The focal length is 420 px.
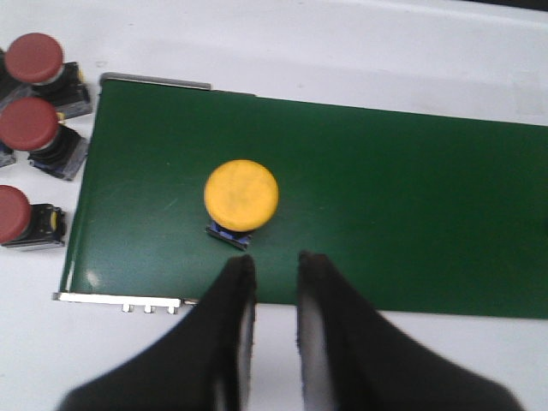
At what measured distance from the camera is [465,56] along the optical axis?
420 mm

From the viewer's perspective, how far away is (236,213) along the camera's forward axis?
233 mm

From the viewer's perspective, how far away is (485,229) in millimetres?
303

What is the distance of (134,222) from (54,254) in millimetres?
102

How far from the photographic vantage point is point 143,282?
268 mm

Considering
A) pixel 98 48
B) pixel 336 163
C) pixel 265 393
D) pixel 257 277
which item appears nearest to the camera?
pixel 257 277

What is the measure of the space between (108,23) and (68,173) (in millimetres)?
147

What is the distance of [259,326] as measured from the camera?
0.337 meters

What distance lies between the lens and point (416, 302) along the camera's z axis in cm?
28.5

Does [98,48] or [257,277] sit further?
[98,48]

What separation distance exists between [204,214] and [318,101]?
6.67 inches

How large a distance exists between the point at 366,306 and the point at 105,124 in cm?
25.6

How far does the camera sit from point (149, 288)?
0.268 meters

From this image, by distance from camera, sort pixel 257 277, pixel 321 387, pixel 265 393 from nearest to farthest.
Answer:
1. pixel 321 387
2. pixel 257 277
3. pixel 265 393

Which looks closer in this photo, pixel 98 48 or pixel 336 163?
pixel 336 163

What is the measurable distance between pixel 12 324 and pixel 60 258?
0.057m

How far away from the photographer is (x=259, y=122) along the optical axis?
0.305m

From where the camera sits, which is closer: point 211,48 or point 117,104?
point 117,104

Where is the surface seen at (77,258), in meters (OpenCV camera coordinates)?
(-0.125, 0.045, 0.268)

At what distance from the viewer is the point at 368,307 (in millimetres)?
85

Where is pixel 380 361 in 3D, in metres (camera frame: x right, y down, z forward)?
(0.016, 0.027, 0.066)

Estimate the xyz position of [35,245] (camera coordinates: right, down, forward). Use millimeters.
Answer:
(-174, 43, 308)

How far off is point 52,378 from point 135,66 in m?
0.260
